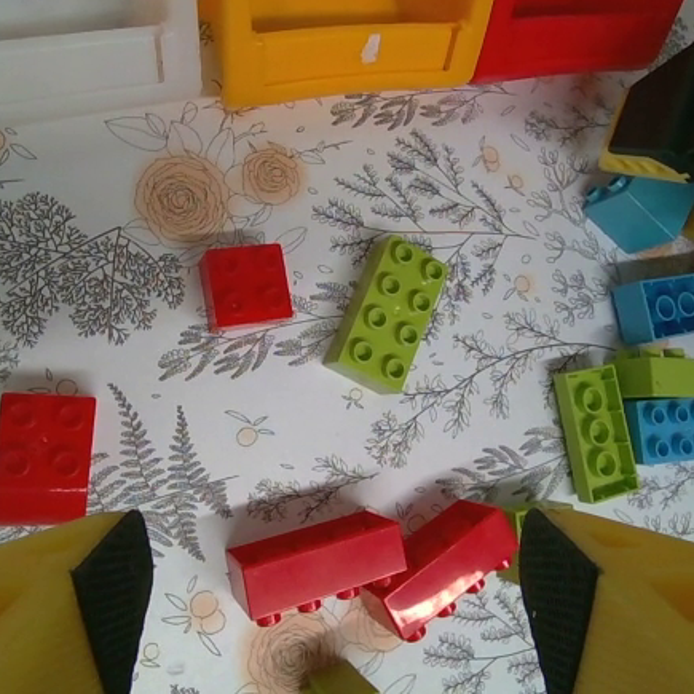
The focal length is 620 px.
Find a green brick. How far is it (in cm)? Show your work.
Position in the image: (375, 343)
Endpoints: (360, 381), (418, 250)
Span in pixels = sqrt((418 - 360)^2 + (381 - 250)^2) = 143 px
Real span: about 6.3 cm
Depth = focal length * real span / span in pixels = 620 * 6.3 / 143 = 27.3 cm
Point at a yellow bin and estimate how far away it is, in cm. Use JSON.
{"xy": [319, 11], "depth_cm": 30.0}
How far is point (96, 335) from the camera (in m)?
0.24
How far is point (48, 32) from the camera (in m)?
0.26
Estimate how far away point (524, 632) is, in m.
0.29
